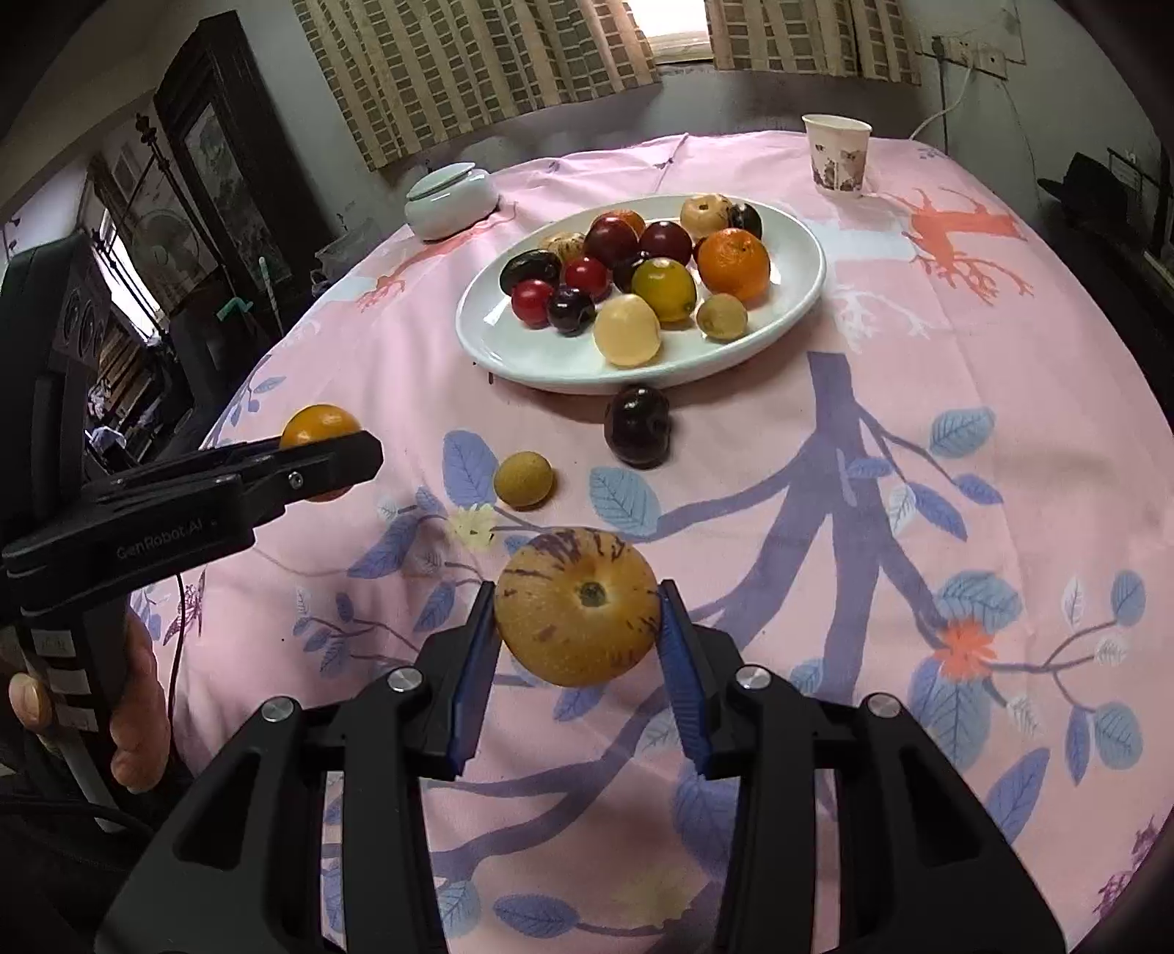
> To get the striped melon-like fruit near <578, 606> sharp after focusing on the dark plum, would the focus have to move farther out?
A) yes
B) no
B
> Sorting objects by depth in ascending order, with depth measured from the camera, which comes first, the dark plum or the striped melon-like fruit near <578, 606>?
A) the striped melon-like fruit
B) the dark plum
A
